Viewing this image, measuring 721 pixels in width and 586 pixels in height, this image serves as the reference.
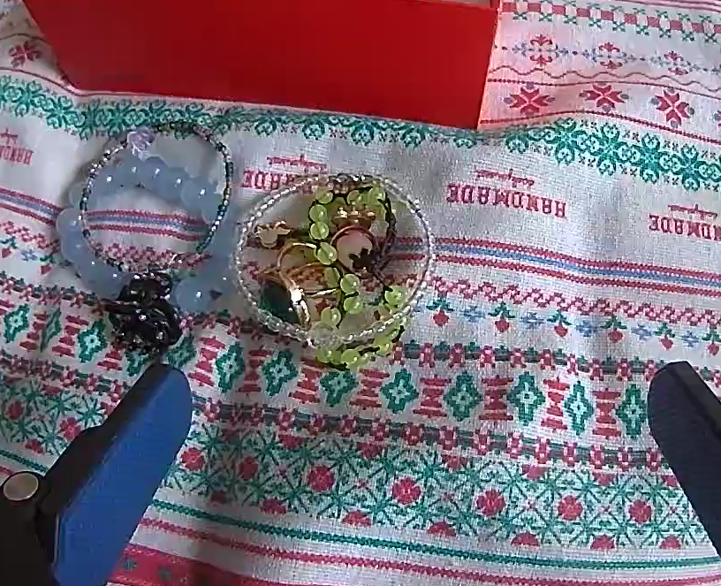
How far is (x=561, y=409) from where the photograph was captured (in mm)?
147

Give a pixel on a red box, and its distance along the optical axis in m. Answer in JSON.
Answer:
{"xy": [264, 49], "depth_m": 0.167}

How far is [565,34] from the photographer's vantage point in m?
0.199

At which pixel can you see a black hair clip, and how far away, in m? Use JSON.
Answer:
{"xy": [142, 310], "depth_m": 0.162}

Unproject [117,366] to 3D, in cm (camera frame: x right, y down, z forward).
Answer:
(-8.0, 2.6, 16.6)

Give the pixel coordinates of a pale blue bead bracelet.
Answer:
(132, 234)

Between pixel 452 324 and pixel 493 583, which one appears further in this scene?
pixel 452 324

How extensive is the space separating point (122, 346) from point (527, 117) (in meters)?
0.164

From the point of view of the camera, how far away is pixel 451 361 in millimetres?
160

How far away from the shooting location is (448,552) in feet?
0.436

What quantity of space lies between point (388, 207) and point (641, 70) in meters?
0.122

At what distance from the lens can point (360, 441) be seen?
145 millimetres

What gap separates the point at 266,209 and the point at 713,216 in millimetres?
159

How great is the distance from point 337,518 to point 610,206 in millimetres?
132

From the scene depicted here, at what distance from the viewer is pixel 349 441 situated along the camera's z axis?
0.477ft

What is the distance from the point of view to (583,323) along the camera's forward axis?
0.161m

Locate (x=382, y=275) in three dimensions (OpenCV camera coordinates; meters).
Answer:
(0.007, -0.006, 0.174)

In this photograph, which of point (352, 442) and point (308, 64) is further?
point (308, 64)

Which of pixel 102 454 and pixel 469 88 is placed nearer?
pixel 102 454

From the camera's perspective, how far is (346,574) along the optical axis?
13.2 cm
